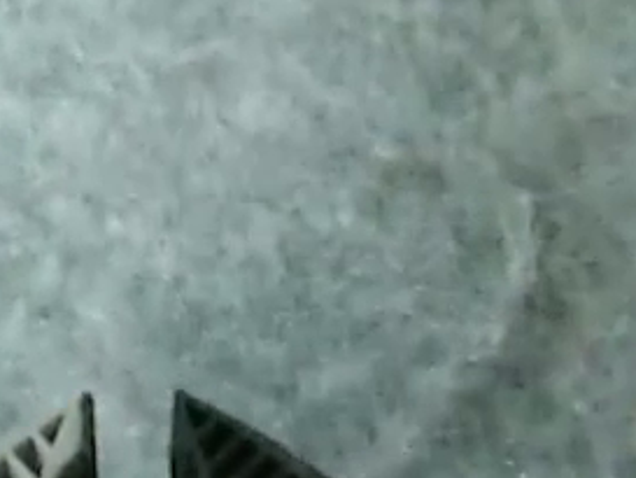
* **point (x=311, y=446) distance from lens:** 0.14 m
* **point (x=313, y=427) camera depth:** 0.14 m
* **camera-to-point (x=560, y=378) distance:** 0.15 m
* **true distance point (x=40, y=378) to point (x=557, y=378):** 0.07 m
